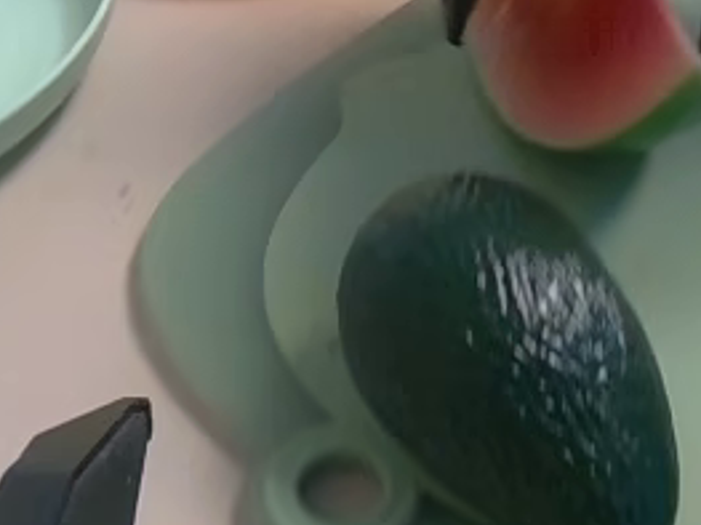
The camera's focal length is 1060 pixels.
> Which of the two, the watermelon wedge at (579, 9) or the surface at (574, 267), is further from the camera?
the watermelon wedge at (579, 9)
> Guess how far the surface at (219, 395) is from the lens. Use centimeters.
25.9 cm
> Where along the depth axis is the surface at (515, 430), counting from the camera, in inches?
7.4 in
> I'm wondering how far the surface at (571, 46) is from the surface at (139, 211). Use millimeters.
128 mm
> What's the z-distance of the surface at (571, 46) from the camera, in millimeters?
259 mm
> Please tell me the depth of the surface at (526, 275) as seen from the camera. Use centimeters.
19.5 cm
